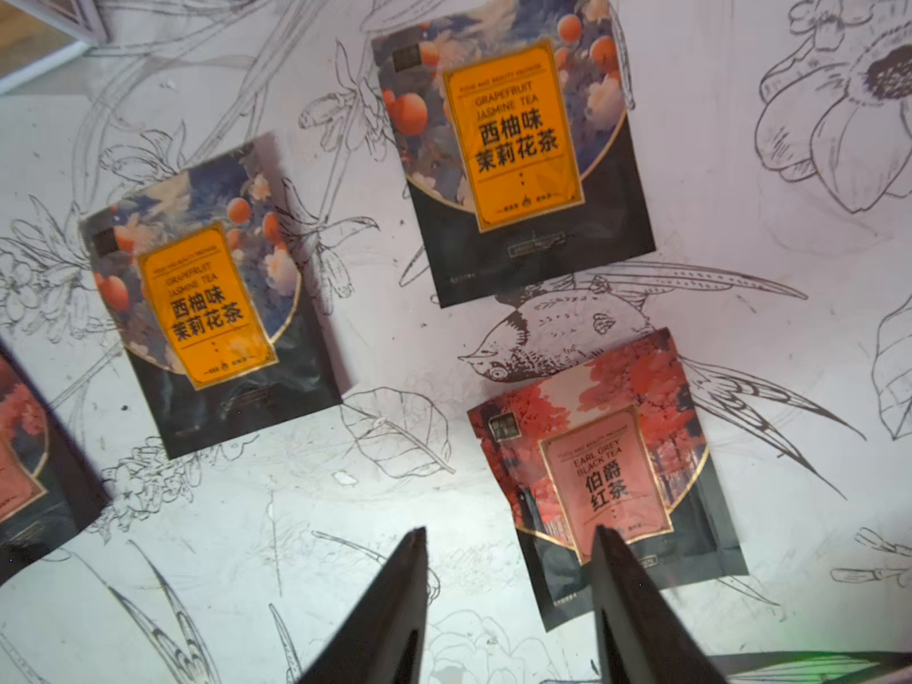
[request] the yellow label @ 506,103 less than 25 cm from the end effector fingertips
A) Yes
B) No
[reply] A) Yes
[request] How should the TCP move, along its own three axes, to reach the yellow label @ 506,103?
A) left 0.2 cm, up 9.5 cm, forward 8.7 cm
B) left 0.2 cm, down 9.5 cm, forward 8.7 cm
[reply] A) left 0.2 cm, up 9.5 cm, forward 8.7 cm
